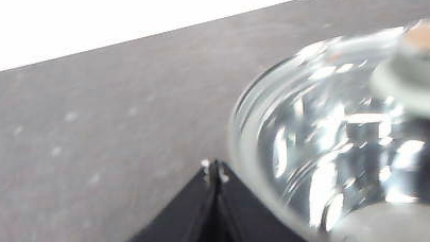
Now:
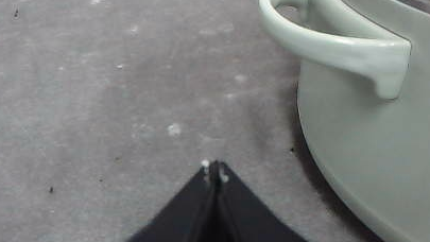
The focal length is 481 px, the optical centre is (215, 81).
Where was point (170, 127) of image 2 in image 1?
out of view
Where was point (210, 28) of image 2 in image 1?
[162, 165]
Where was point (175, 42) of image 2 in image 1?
[132, 187]
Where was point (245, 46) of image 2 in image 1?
hidden
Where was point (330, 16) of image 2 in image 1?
hidden
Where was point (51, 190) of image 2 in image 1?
out of view
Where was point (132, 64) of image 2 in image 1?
[95, 219]
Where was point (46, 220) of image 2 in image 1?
out of view
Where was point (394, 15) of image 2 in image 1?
hidden
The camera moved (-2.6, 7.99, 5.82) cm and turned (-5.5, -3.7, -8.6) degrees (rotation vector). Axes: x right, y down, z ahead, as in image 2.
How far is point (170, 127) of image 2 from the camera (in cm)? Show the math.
Match in image 1: out of view, so can't triangulate
Depth by eye ≈ 32.1 cm
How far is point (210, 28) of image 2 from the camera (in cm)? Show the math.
Match in image 1: (162, 165)
Lens distortion: small
With the camera's turn undone = (162, 165) rotated by (5.5, 3.7, 8.6) degrees = (185, 112)
Shift in y = 112 - 28 = 84 px
Pixels from centre = 112 - 81 = 31 px
Depth = (focal length · move down - pixels from centre · move ahead) / shift = (481 · 7.99 - 31 · 5.82) / 84 = (3843.19 - 180.42) / 84 = 3662.77 / 84 = 43.6 cm
